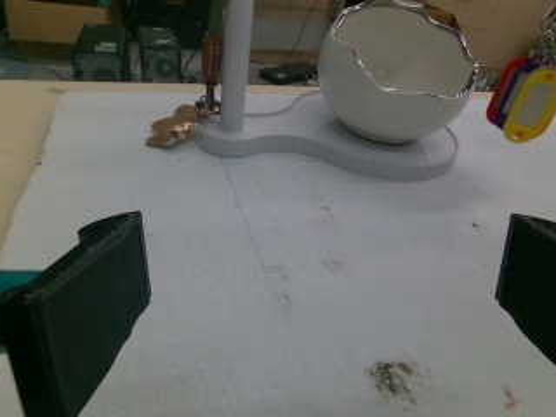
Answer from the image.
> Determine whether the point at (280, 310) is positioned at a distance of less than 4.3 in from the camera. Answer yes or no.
No
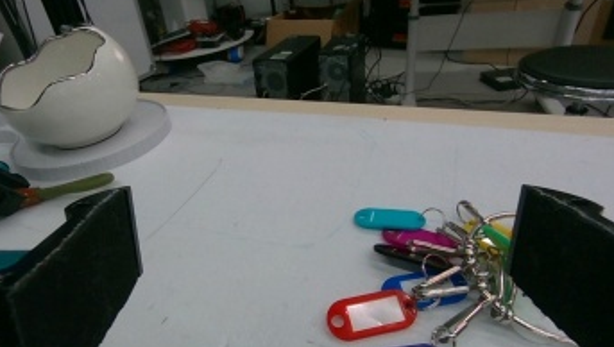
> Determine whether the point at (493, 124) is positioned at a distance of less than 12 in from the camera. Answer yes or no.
No
